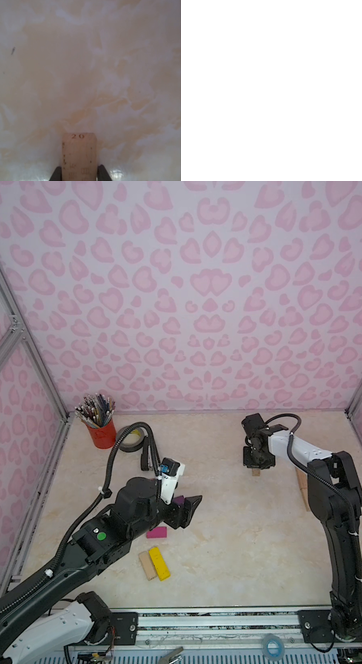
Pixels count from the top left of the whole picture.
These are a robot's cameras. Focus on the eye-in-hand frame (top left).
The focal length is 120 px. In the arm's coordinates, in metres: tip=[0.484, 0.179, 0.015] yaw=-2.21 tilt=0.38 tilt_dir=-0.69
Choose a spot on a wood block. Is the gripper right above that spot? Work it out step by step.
Wood block: at (80, 149)
Spot straight below the gripper: (78, 172)
Error right in the picture: about 0.000 m
Error up in the picture: about 0.025 m
Picture right, in the arm's axes = (cos(yaw), sin(yaw)) = (cos(-2.21), sin(-2.21)) = (-0.597, -0.803)
Picture up, in the arm's axes = (-sin(yaw), cos(yaw)) = (0.803, -0.597)
Move = error right * picture right + error up * picture up = 0.000 * (-0.597, -0.803) + 0.025 * (0.803, -0.597) = (0.020, -0.015) m
Target = tip + move = (0.484, 0.179) + (0.020, -0.015) = (0.504, 0.164) m
Distance to move = sqrt(0.020^2 + (-0.015)^2) = 0.025 m
Lined up (within 0.02 m)? 0.025 >= 0.02, so no
